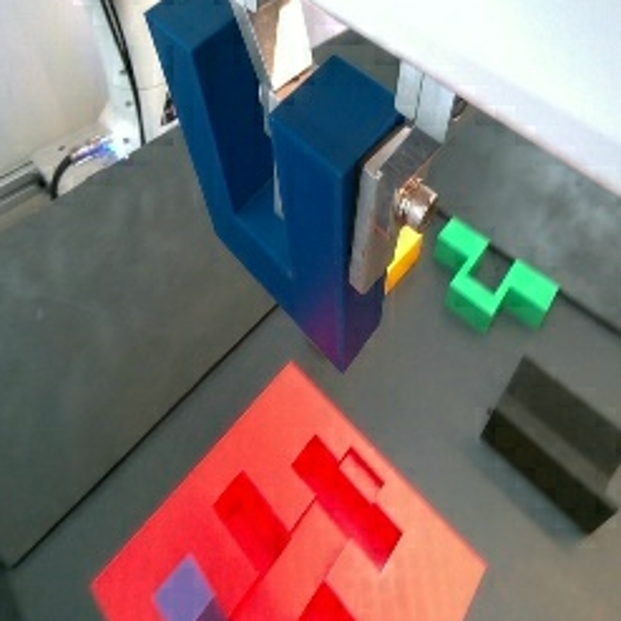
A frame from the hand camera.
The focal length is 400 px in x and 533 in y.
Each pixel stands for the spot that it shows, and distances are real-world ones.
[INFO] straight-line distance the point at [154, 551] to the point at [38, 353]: 19 cm
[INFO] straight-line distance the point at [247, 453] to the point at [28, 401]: 21 cm
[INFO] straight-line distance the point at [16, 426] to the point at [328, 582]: 31 cm
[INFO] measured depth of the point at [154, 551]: 33 cm
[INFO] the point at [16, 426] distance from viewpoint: 36 cm
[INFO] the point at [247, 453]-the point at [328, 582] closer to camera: The point at [328, 582]
